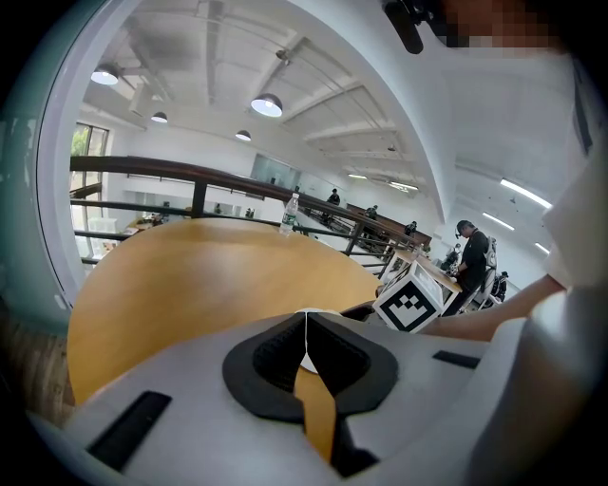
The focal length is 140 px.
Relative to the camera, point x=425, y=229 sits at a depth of 501.4 cm.
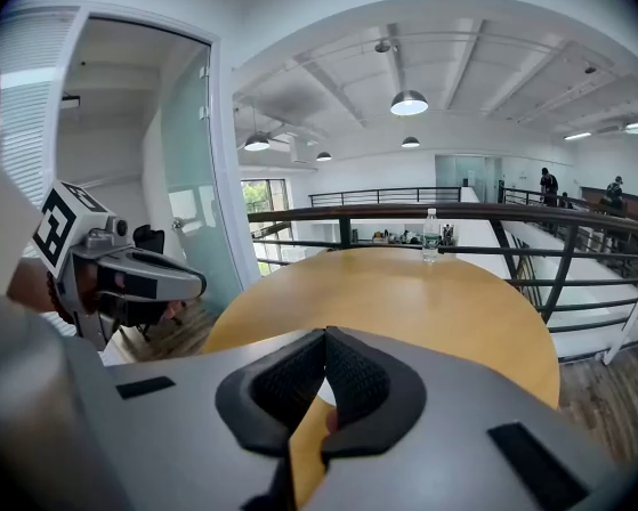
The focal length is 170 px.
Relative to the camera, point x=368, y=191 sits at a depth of 602.5 cm.
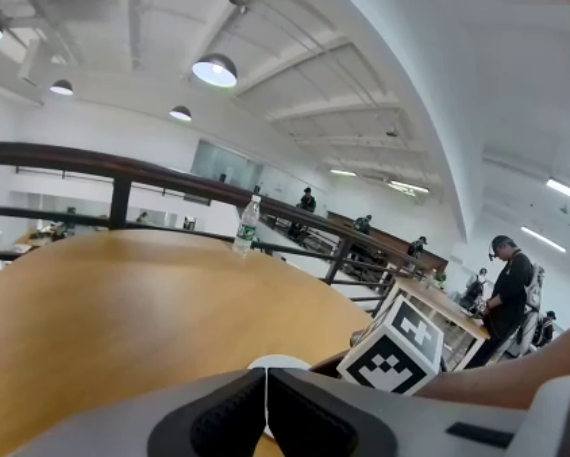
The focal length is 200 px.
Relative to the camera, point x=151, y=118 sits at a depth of 478.1 cm.
